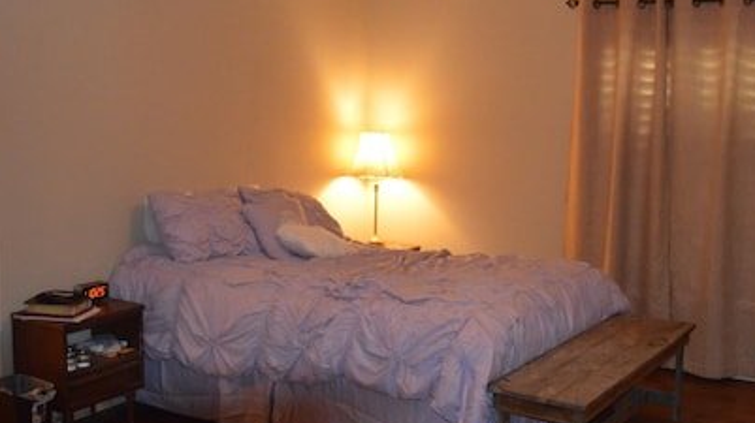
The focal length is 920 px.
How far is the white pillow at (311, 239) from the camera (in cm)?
476.2
